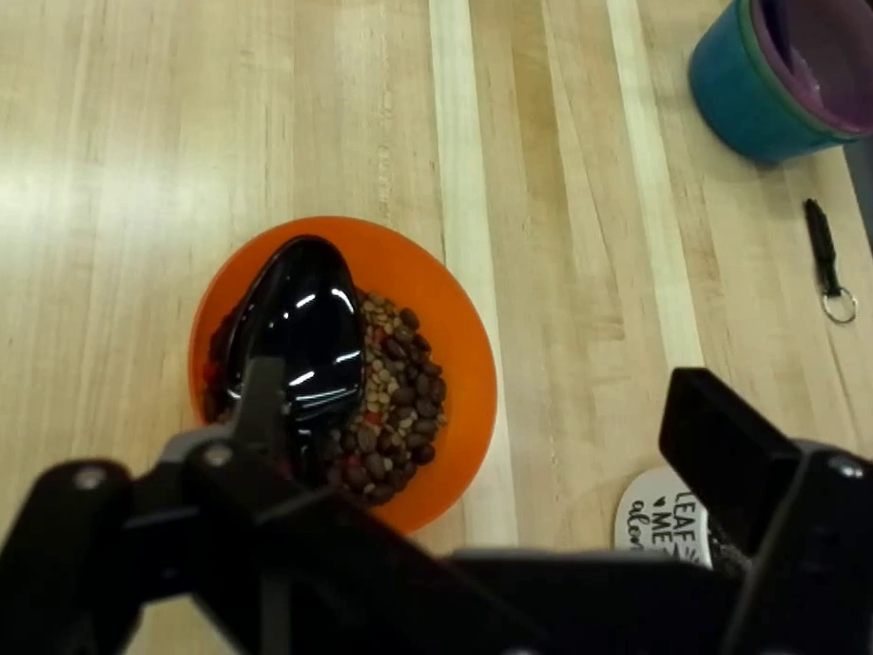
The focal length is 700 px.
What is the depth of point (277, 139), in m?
0.325
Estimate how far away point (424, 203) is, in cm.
34.5
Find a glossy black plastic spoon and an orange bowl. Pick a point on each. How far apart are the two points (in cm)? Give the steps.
Glossy black plastic spoon: pixel (296, 325), depth ≈ 24.7 cm
Orange bowl: pixel (397, 270), depth ≈ 28.6 cm
Offset in the image plane ≈ 4.4 cm
Depth offset = 28.6 - 24.7 = 3.9 cm
Straight-line distance = sqrt(offset in the image plane^2 + depth offset^2) = sqrt(4.4^2 + 3.9^2) = 5.9 cm
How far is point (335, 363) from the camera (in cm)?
25.1
